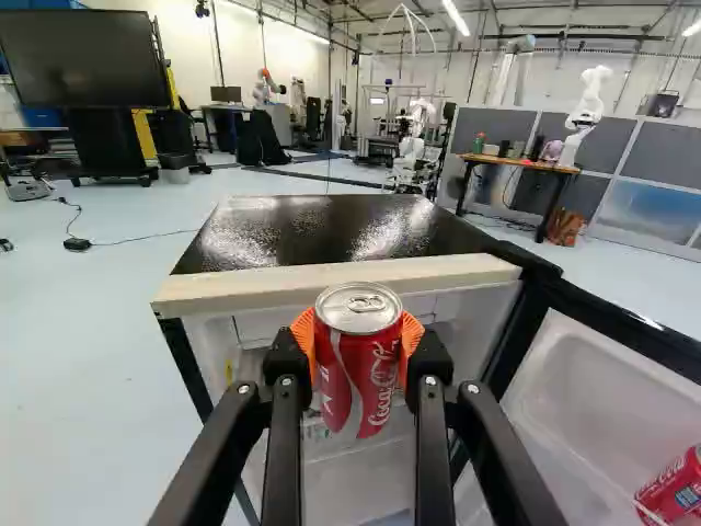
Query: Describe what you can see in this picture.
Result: Black gripper fingers with orange tips hold a red Coca-Cola can in front of a small open fridge, in a bright workshop with robot arms, a large screen and a wooden-topped table in the background.
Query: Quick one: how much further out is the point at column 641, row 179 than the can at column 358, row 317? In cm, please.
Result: 239
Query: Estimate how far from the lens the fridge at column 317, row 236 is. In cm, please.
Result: 41
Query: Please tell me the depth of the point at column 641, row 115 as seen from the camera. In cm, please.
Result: 236
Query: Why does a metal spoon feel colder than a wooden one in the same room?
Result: Metal conducts heat away from your hand faster than wood does.
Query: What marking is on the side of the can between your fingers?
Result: White Coca-Cola lettering
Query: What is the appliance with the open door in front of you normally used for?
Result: It is normally used to keep food and drinks cold.
